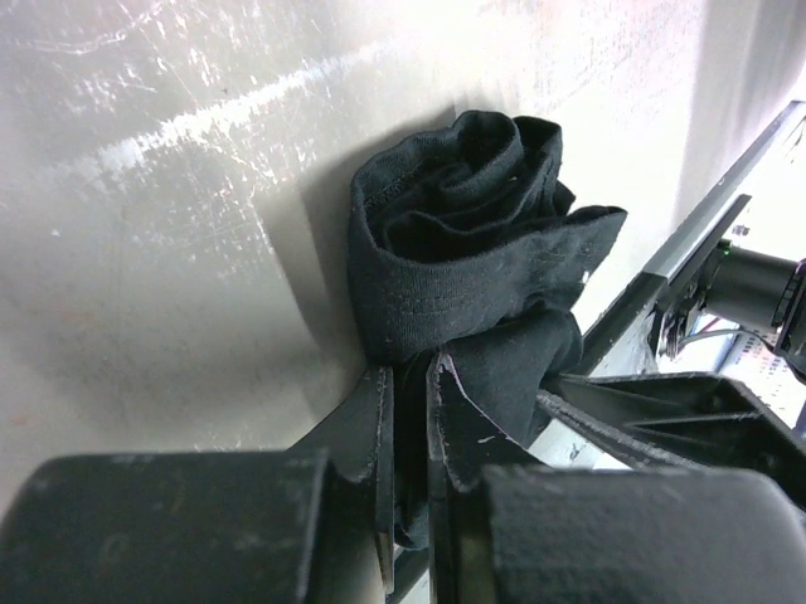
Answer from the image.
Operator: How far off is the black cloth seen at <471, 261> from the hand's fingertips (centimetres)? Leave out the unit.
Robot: 4.1
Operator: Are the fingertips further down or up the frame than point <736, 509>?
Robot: up
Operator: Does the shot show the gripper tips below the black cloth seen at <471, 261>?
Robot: yes
